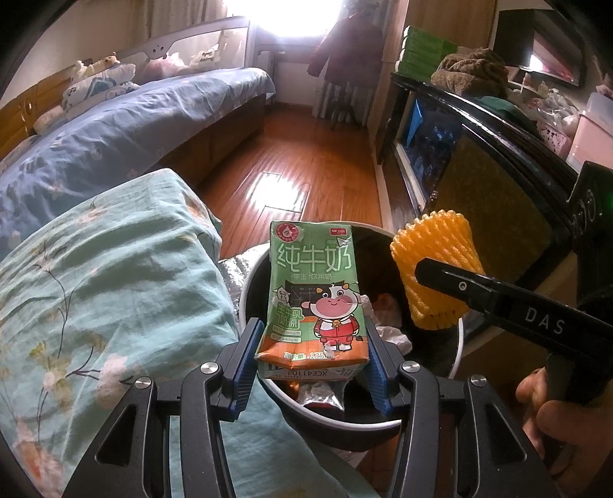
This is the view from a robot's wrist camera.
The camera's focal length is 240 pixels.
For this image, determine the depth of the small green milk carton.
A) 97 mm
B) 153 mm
A) 97 mm
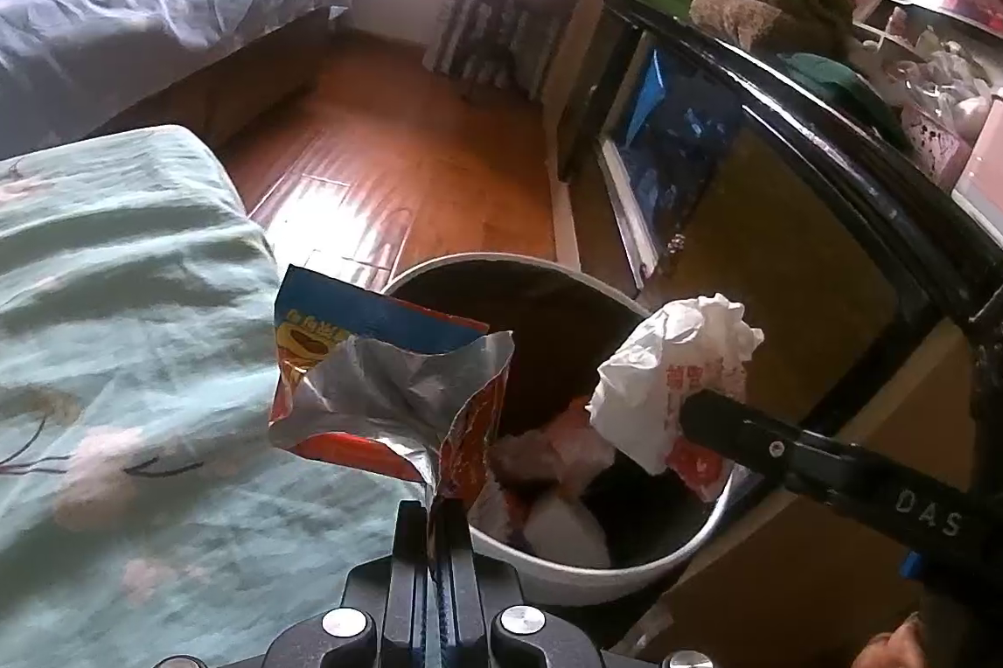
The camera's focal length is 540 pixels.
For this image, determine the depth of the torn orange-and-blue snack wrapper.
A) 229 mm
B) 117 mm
B) 117 mm
